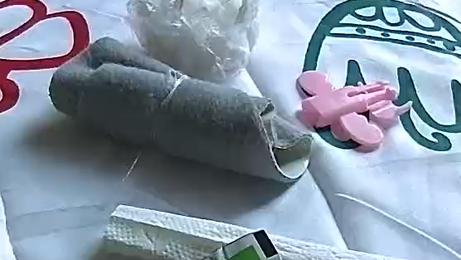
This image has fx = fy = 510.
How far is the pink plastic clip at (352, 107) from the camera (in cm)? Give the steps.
Physical size ≈ 4.0 cm
Edges: (296, 81), (393, 126)
Size in the image = √((393 − 296)² + (126 − 81)²) = 107 px
Depth = focal length × physical size / size in the image = 510 × 4.0 / 107 = 19.1 cm
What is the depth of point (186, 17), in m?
0.179
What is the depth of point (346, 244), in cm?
14.4
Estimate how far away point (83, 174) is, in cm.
16.2
